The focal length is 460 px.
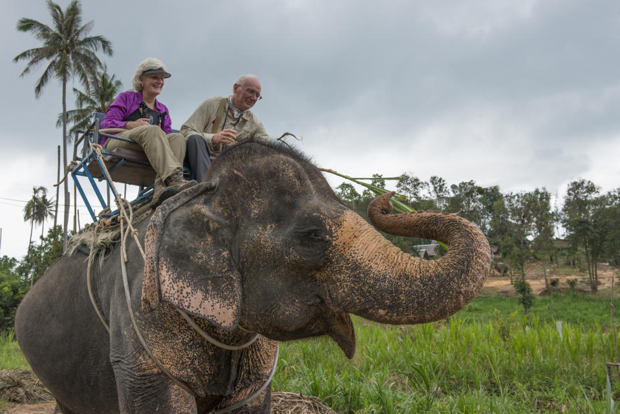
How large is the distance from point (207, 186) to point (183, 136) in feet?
3.25

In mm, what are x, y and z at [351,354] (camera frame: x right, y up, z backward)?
(153, -546, -1685)

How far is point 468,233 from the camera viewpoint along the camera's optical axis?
1546mm

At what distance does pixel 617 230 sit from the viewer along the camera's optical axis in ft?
82.8

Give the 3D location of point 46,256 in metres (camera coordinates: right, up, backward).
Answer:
(-13.94, -2.60, -24.20)

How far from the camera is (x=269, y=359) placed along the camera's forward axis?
2244mm

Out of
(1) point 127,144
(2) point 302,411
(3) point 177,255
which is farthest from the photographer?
(2) point 302,411

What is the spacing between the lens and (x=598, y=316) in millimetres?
19328

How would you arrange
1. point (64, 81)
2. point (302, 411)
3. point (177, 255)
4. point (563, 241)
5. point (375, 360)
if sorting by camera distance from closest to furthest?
point (177, 255) → point (302, 411) → point (375, 360) → point (64, 81) → point (563, 241)

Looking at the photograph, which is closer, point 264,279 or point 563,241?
point 264,279

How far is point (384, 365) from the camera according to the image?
200 inches

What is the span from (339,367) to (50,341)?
10.7 feet

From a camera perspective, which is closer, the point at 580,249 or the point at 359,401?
the point at 359,401

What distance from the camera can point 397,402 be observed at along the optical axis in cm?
365

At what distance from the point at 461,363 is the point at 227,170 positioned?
4.04 meters

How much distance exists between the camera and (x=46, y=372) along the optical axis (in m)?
2.67

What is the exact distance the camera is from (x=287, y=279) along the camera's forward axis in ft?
5.35

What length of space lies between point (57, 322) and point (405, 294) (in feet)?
7.05

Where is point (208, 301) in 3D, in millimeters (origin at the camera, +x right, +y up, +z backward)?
(-355, -332, -1599)

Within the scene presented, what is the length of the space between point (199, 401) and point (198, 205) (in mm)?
918

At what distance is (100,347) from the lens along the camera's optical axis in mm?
2305

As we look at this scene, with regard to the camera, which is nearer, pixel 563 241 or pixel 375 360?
pixel 375 360

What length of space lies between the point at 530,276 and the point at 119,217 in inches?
1468
